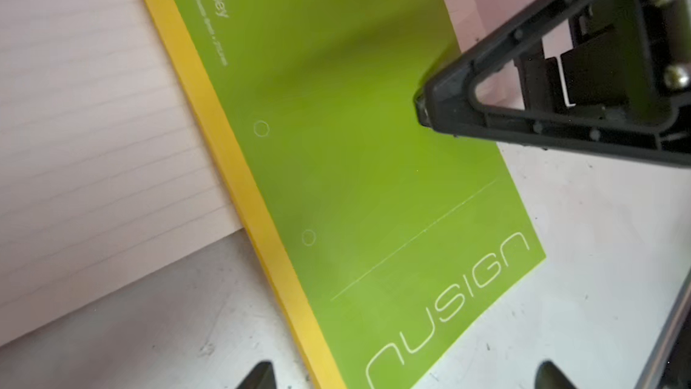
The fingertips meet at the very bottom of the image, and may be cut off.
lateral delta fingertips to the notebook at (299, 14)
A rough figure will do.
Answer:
Just about 5 cm to the left.
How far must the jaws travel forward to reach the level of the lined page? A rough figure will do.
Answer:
5 cm.
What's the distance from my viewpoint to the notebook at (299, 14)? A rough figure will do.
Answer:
It's roughly 19 cm from the lens.
